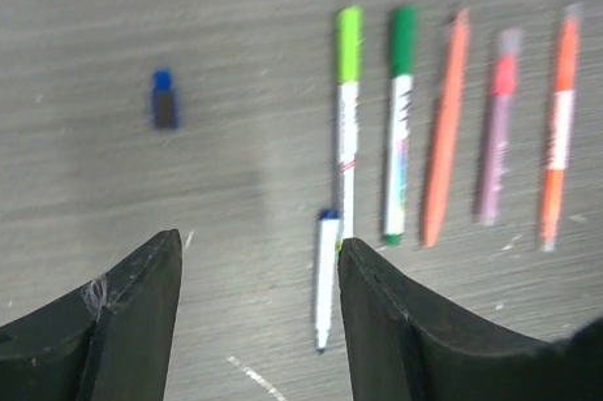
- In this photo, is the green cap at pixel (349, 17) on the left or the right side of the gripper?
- right
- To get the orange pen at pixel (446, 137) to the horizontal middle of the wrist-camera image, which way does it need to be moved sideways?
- left
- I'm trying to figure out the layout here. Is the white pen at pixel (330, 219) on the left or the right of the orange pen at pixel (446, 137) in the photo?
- left
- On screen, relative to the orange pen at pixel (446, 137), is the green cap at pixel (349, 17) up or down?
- up
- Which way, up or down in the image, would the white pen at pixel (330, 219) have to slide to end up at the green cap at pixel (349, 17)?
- up
